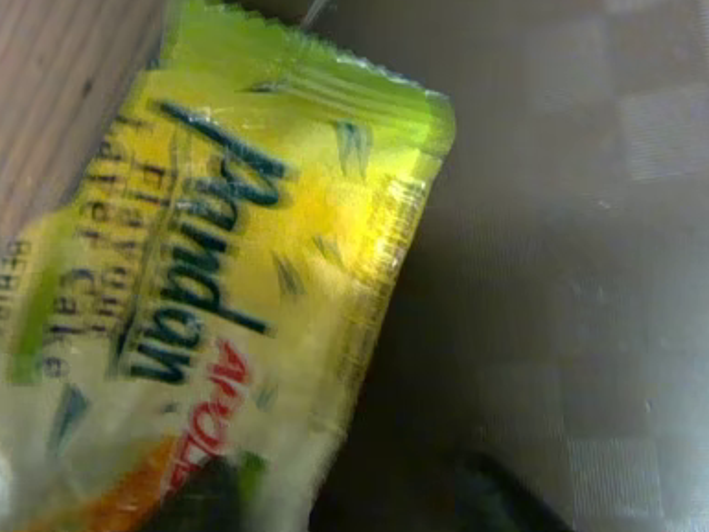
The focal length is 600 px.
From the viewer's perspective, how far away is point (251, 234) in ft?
0.30

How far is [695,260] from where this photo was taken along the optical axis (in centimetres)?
9.0

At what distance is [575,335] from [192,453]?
0.06 metres

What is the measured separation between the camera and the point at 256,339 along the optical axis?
9.5 cm

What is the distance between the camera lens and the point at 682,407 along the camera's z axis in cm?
9.1

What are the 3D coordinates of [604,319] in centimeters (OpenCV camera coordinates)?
(3.9, 0.8, 9.4)

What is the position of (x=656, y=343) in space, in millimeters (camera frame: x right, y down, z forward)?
(46, 12, 92)

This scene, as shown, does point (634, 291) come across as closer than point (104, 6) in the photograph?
Yes

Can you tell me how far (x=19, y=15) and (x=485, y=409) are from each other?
13.0 cm

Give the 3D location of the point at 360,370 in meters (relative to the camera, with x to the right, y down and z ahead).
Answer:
(0.001, 0.019, 0.106)

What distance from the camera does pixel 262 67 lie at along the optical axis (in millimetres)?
90

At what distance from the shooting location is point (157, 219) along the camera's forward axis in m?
0.09

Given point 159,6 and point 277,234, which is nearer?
point 277,234

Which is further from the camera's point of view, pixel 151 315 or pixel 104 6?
pixel 104 6

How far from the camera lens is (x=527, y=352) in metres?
0.10

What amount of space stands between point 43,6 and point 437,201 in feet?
0.33

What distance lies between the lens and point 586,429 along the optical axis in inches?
3.75

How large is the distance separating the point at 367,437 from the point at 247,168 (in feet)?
0.17

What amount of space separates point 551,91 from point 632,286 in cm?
3.3

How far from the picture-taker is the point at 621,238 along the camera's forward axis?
9.3 centimetres

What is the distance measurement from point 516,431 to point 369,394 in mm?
26
